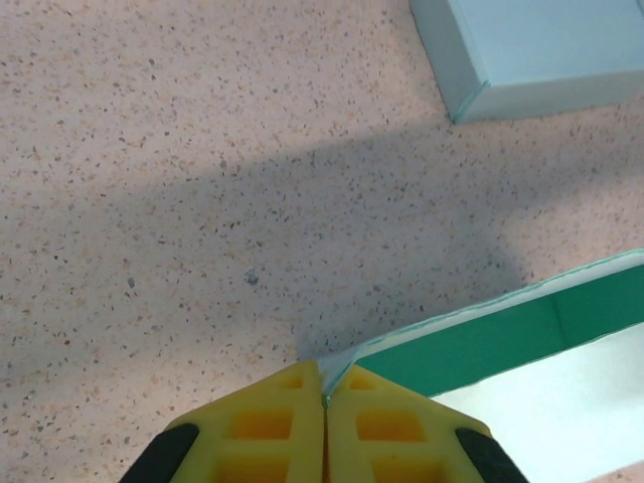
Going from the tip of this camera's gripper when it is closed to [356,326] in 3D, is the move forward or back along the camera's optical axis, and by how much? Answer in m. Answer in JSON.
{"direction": "forward", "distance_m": 0.129}

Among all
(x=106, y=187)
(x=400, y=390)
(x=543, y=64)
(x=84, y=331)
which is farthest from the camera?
(x=543, y=64)

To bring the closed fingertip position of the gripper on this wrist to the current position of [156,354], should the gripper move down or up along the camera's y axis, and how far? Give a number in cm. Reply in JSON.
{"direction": "down", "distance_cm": 2.5}

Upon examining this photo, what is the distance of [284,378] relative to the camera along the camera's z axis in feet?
0.266

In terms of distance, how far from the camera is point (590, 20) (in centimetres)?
26.3

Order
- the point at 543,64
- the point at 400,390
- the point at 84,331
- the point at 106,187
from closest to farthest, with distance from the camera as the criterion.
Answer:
the point at 400,390
the point at 84,331
the point at 106,187
the point at 543,64

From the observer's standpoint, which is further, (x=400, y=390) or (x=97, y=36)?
(x=97, y=36)

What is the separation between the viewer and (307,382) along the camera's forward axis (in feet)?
0.260

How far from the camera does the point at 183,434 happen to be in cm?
6.1

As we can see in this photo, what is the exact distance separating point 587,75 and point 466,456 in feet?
0.927

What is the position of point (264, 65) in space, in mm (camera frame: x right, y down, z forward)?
(-39, -117, 260)

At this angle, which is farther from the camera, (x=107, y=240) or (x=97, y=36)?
(x=97, y=36)

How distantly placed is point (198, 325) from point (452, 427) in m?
0.171

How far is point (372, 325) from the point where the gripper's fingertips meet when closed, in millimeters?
135

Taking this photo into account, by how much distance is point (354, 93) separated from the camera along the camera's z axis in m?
0.266

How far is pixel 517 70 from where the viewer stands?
0.792ft

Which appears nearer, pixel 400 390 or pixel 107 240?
pixel 400 390

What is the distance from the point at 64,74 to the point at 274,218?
156 millimetres

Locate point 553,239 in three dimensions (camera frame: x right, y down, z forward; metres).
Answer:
(0.155, -0.001, 0.259)

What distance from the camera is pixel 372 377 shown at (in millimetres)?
81

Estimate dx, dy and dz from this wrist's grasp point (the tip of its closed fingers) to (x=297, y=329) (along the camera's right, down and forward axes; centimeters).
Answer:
(-1.5, 1.5, 12.4)

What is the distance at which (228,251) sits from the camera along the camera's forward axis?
0.731 feet

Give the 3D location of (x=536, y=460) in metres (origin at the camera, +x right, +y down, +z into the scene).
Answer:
(0.121, 0.124, 0.218)

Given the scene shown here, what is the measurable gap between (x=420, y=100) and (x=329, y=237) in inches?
4.82

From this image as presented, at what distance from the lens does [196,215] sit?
225 millimetres

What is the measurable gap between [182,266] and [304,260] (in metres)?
0.068

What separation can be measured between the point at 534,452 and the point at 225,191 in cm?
23.1
